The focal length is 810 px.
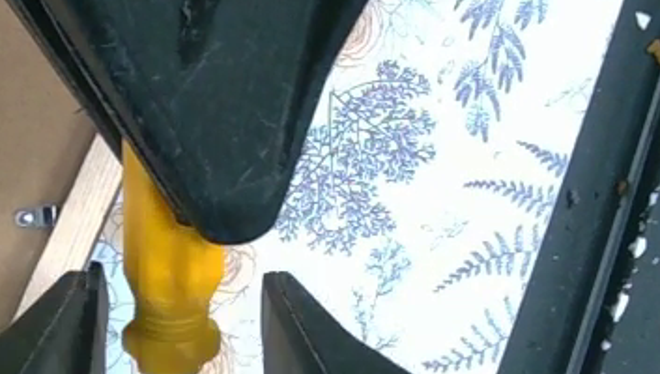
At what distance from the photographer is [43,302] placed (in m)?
0.119

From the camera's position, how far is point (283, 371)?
0.117 m

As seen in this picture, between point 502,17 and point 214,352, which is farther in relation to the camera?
point 502,17

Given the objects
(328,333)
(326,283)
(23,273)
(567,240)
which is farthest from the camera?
(567,240)

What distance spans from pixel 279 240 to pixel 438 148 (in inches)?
2.87

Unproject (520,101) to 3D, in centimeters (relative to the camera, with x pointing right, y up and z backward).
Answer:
(7.4, 3.4, -33.7)

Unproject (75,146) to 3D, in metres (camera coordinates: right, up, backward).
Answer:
(-0.095, 0.015, -0.288)

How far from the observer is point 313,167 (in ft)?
1.041

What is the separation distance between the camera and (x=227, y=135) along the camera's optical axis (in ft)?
0.376

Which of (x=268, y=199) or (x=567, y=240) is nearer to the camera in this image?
(x=268, y=199)

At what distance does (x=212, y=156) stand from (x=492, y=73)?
0.239 m

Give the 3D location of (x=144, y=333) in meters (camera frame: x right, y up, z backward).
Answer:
(-0.032, -0.025, -0.135)

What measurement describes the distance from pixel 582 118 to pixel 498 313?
0.086m

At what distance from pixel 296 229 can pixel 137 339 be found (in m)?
0.179

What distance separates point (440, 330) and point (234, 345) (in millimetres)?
80

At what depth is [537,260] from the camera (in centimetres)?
33.3

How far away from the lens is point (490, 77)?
336 mm

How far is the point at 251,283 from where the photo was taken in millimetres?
308

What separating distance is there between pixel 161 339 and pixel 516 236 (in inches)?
8.72

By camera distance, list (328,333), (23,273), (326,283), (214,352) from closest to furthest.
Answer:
(328,333)
(214,352)
(23,273)
(326,283)

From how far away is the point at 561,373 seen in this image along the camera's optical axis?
333 millimetres

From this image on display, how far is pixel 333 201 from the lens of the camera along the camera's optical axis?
31.8 cm

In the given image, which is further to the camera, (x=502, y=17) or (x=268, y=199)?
(x=502, y=17)
